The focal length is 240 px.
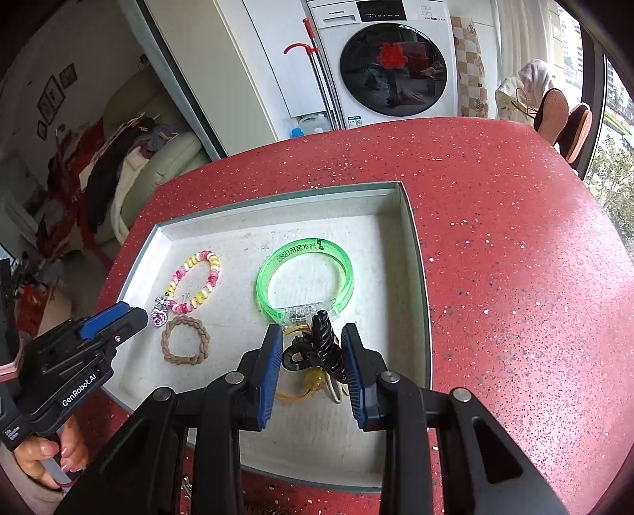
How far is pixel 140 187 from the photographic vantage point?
75.6 cm

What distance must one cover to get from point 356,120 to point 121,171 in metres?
1.152

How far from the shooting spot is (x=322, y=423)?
0.132 metres

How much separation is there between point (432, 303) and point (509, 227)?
115mm

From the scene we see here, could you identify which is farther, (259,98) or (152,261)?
(259,98)

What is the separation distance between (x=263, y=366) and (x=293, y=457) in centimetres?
9.7

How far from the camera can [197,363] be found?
177mm

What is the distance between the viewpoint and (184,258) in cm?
26.0

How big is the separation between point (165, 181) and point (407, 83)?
111.8 centimetres

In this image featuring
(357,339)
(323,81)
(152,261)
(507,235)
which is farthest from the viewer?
(323,81)

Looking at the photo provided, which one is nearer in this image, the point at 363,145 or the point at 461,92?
the point at 363,145

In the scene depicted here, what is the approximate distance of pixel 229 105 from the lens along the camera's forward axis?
779 mm

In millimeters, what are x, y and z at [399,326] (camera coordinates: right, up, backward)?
(60, -38, -153)

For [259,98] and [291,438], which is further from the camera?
[259,98]

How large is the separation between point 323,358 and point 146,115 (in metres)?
1.392

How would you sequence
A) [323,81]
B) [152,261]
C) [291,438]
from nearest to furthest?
[291,438] → [152,261] → [323,81]

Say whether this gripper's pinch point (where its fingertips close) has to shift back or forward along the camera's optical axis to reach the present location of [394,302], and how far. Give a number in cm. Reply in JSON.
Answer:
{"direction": "forward", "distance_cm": 3.4}

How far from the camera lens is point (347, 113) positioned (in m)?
1.008

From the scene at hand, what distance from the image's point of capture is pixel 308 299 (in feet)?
0.603

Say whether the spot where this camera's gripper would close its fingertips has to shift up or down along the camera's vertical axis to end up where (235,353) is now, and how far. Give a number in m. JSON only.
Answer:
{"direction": "down", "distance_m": 0.028}

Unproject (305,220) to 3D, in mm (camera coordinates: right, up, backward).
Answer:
(-4, 49, -232)

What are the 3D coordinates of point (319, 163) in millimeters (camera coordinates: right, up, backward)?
(12, 139, -293)

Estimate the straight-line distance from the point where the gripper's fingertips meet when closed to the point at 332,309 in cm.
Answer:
3.5

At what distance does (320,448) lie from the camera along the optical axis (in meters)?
0.123

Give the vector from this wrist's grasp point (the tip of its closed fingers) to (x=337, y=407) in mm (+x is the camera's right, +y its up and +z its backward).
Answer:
(16, -50, -6)

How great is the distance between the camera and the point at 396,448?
0.045 meters

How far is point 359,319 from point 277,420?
9.0 centimetres
